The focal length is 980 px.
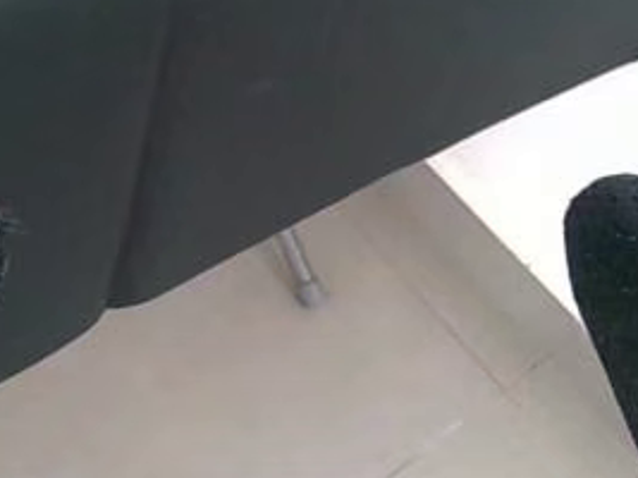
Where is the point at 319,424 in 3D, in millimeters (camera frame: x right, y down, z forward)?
(-4, 166, 904)

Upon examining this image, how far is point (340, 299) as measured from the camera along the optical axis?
988mm

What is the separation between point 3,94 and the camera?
0.580ft

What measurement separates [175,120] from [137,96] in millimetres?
17

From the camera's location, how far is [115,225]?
0.781 ft

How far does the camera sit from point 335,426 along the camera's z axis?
0.908 metres

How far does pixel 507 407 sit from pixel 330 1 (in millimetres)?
809

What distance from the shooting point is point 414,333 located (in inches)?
39.24

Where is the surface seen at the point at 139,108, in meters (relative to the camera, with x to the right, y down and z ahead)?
(-0.040, -0.028, 0.209)

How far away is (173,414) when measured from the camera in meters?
0.856

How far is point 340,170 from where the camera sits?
29.6cm

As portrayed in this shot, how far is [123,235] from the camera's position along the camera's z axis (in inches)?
9.61

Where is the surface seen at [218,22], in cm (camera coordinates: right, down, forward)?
(-2.2, -4.7, 20.6)

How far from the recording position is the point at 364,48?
25.4 centimetres
